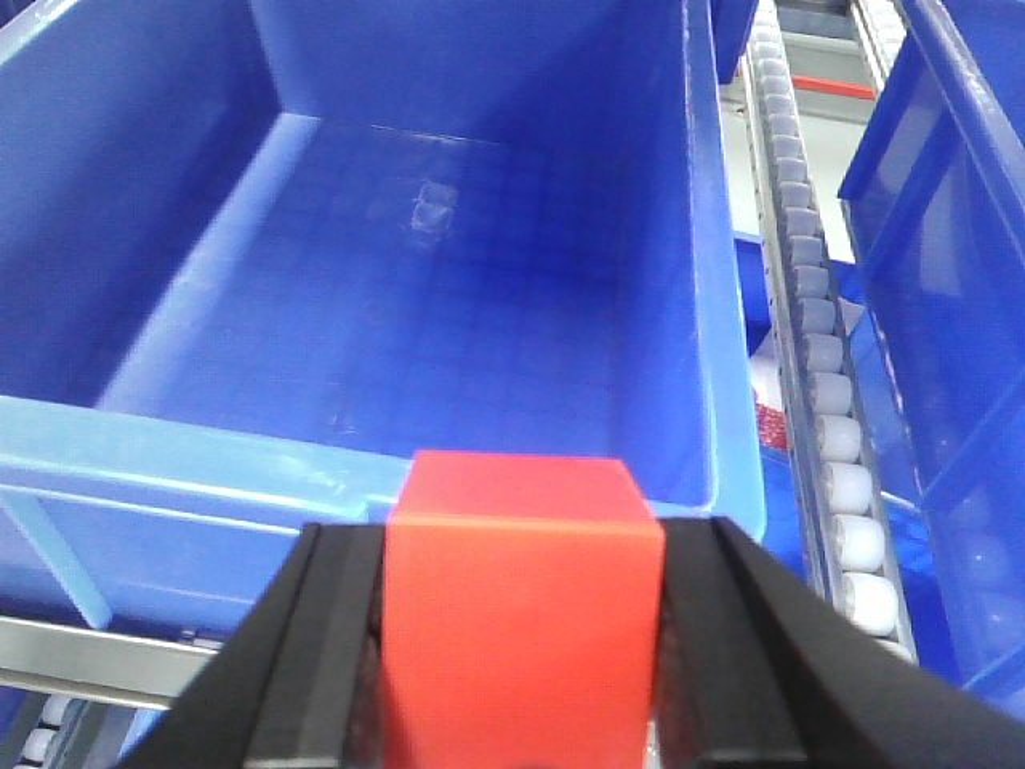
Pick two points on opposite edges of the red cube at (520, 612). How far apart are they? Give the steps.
Real size ≈ 3.2 cm
Edges: (383, 608), (657, 617)
Size in the image = √((657 − 383)² + (617 − 608)²) = 274 px
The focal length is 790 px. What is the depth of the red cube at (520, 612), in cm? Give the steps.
Depth = focal length × real size / size in the image = 790 × 3.2 / 274 = 9.2 cm
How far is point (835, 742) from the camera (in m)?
0.073
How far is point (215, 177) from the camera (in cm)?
59.4
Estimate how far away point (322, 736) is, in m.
0.080
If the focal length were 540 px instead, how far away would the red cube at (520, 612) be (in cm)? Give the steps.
Depth = focal length × real size / size in the image = 540 × 3.2 / 274 = 6.3 cm
